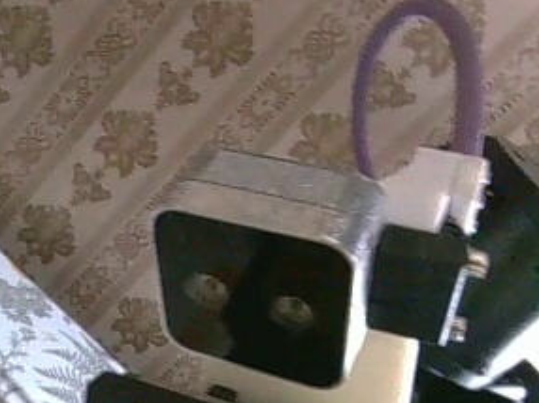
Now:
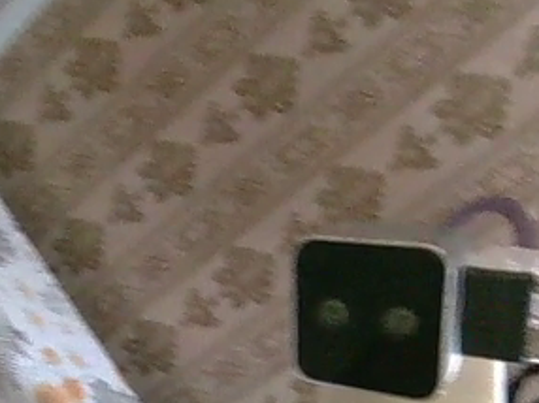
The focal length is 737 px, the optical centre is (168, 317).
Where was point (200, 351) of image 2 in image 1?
[97, 227]
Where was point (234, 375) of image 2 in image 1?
[136, 246]
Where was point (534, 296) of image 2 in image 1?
moved
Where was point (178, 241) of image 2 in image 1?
[50, 116]
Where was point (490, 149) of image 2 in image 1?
out of view
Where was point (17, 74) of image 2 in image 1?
out of view
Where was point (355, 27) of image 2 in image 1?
out of view
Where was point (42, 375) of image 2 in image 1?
out of view
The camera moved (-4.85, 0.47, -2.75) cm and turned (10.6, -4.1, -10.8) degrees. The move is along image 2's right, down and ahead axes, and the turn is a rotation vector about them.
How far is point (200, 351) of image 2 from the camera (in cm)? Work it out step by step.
In image 1: (97, 227)
Lens distortion: small
With the camera's turn undone = (97, 227) rotated by (-10.6, 4.1, 10.8) degrees = (155, 357)
Disparity in x = 155 - 200 = -45 px
Pixels from centre = 155 - 168 = -13 px
Depth = (focal length × move right - pixels from centre × move ahead) / disparity = (737 × (-4.85) - (-13) × (-2.75)) / (-45) = (-3574.45 - 35.75) / (-45) = -3610.2 / (-45) = 80.2 cm
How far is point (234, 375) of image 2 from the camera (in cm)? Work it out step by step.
In image 1: (136, 246)
Lens distortion: small
With the camera's turn undone = (136, 246) rotated by (-10.6, 4.1, 10.8) degrees = (190, 382)
Disparity in x = 190 - 234 = -44 px
Pixels from centre = 190 - 168 = 22 px
Depth = (focal length × move right - pixels from centre × move ahead) / disparity = (737 × (-4.85) - 22 × (-2.75)) / (-44) = (-3574.45 - (-60.5)) / (-44) = -3513.95 / (-44) = 79.9 cm
